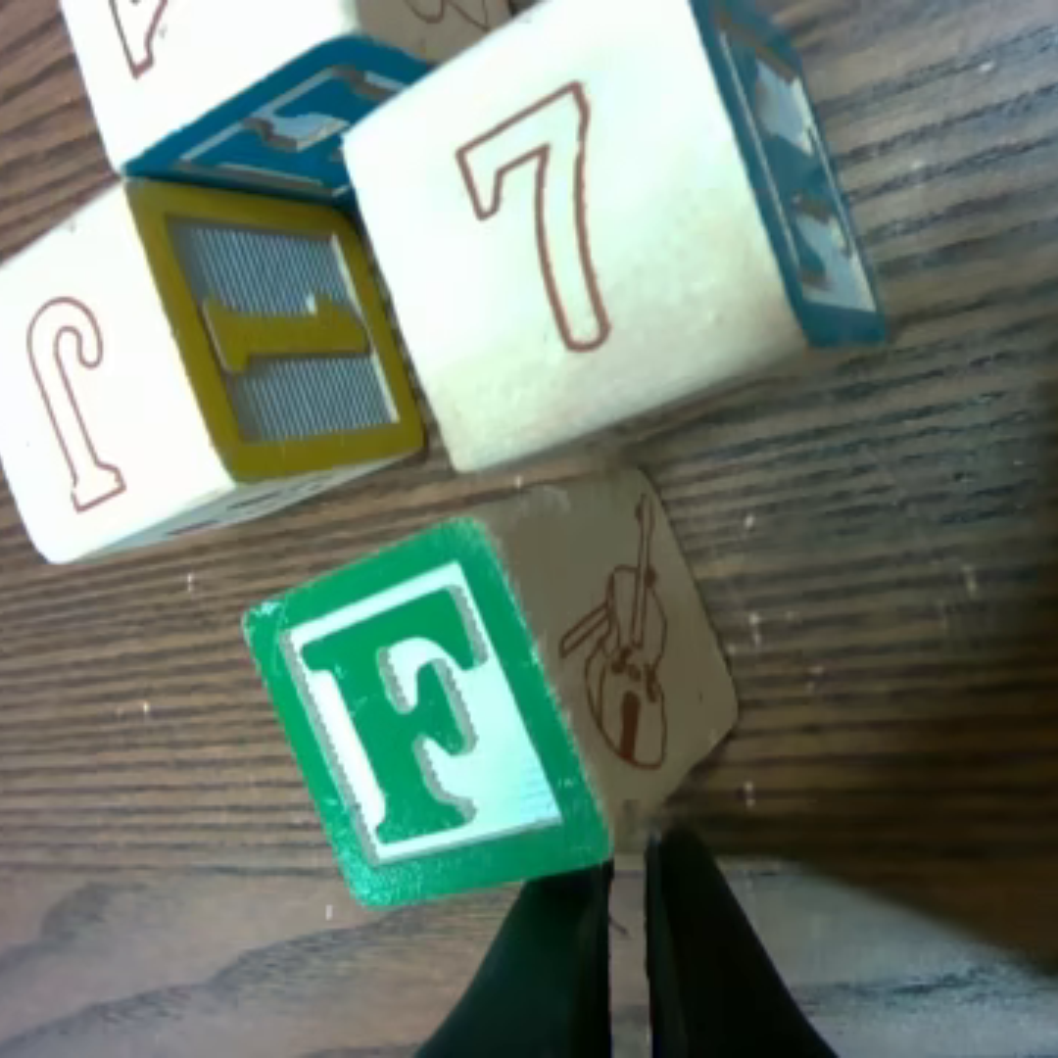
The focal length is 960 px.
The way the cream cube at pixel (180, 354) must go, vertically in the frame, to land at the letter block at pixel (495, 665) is down.
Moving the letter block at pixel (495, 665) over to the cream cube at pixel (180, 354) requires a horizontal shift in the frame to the left.
